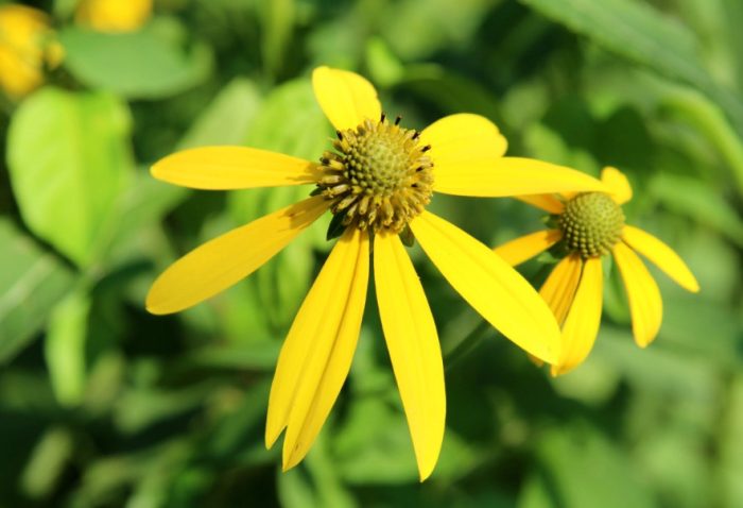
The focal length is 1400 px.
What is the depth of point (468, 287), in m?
0.234
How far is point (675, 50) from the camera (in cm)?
29.1
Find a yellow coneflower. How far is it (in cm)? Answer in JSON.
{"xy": [366, 220], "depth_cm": 24.8}
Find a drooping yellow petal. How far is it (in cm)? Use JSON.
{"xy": [412, 346], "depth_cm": 23.0}
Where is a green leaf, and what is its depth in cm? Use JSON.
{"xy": [70, 167], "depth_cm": 30.4}
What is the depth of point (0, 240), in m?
0.312
